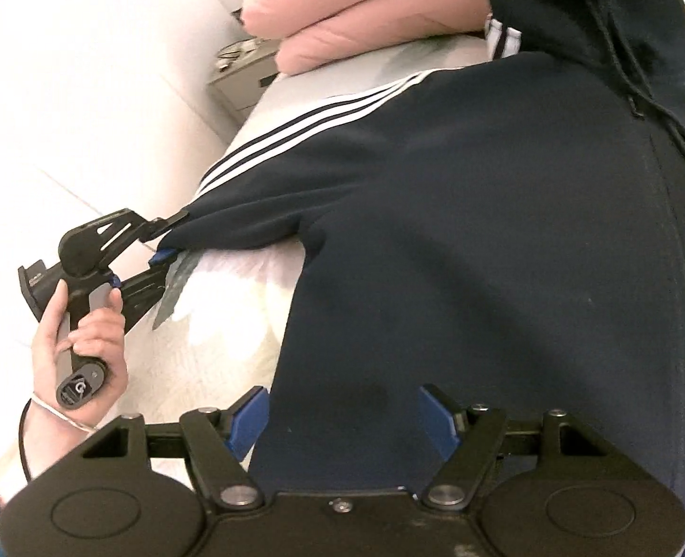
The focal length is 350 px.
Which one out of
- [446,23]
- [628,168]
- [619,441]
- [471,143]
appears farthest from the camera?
[446,23]

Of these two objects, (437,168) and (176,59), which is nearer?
(437,168)

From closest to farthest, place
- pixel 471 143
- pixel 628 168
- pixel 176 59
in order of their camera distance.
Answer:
pixel 628 168 → pixel 471 143 → pixel 176 59

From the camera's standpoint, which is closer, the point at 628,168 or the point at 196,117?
the point at 628,168

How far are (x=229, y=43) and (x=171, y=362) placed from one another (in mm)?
1408

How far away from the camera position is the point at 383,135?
30.0cm

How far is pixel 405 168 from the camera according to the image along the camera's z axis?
27.0 cm

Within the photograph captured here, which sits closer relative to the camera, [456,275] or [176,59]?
[456,275]

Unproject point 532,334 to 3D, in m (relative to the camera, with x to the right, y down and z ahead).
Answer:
(0.105, 0.029, 0.174)

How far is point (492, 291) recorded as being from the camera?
0.644ft

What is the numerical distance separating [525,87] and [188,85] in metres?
1.229

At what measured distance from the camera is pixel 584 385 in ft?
0.485

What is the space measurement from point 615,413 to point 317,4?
0.558 metres

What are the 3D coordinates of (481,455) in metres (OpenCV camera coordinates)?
(0.030, 0.037, 0.065)

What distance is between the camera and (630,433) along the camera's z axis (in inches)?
4.84

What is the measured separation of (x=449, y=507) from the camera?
4.9cm

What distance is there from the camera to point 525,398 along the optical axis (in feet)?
0.524

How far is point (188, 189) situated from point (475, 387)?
1.249 metres

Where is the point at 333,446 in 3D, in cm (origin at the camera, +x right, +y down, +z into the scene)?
(-0.5, 9.7, 19.0)

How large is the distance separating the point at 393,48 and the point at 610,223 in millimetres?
387

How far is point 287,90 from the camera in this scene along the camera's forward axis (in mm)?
481

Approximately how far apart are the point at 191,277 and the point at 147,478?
1.043ft

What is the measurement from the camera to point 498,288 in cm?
19.6
